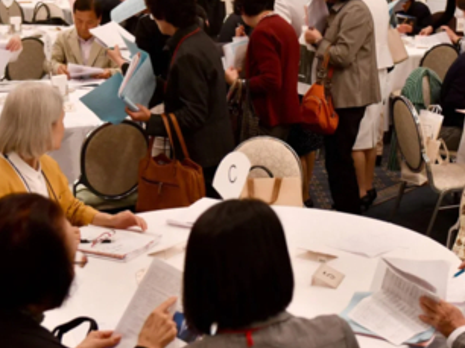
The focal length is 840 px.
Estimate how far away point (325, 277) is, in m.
2.775
